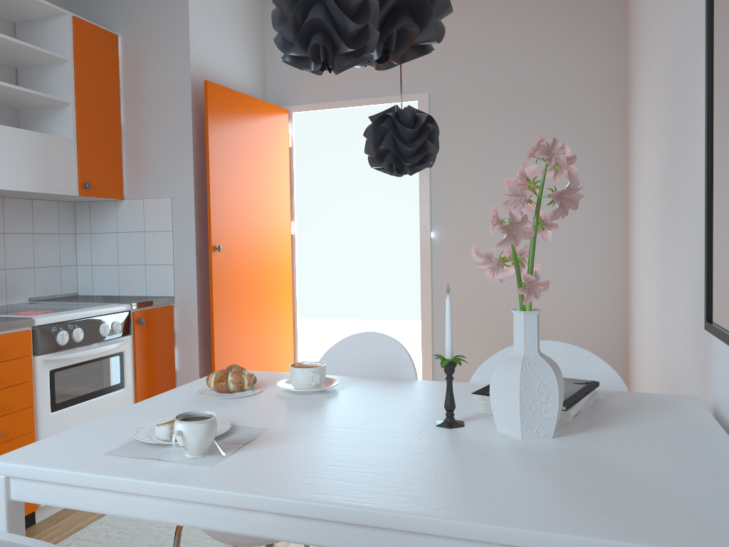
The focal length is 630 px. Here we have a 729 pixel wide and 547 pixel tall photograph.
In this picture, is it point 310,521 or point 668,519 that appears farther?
point 310,521

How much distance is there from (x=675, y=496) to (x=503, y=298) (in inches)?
116

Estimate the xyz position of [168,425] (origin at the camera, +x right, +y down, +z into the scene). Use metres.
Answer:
(-0.34, 0.31, 1.21)

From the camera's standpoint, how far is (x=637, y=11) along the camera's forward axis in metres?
2.94

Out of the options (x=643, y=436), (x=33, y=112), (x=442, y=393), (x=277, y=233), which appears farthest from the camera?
(x=277, y=233)

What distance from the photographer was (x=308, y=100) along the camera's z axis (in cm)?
418

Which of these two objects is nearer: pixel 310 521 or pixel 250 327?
pixel 310 521

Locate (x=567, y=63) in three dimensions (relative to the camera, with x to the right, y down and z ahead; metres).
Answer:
(1.28, -1.17, 3.64)

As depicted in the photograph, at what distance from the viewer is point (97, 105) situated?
3.39 m

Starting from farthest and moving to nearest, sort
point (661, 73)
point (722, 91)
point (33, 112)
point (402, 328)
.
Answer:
point (402, 328), point (33, 112), point (661, 73), point (722, 91)

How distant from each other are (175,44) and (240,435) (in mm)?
2778

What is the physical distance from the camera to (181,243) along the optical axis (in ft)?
11.4

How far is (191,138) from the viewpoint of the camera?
3434mm

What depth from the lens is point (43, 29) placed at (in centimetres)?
326

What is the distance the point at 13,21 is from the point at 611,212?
340cm

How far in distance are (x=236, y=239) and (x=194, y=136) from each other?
2.02ft

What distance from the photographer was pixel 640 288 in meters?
2.89

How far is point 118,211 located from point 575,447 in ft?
10.1

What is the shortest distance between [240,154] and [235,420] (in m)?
2.53

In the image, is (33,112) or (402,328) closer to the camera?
(33,112)

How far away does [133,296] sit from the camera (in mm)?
3547

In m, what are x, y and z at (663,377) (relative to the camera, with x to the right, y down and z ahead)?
(1.11, 0.38, 2.19)

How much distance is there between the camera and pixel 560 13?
3.64 meters
